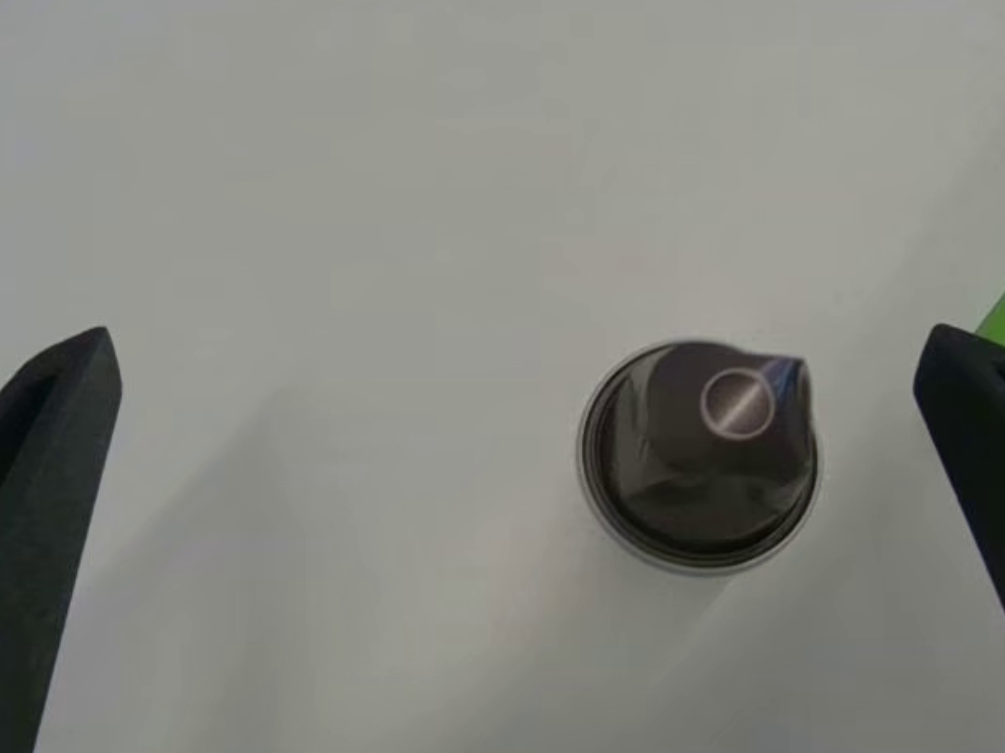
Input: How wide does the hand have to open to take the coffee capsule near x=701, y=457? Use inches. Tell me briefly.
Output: To grasp the coffee capsule near x=701, y=457, the gripper must open about 1.5 inches.
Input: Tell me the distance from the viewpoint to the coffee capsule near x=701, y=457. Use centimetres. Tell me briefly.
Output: The distance between the lens and the coffee capsule near x=701, y=457 is 14.1 centimetres.
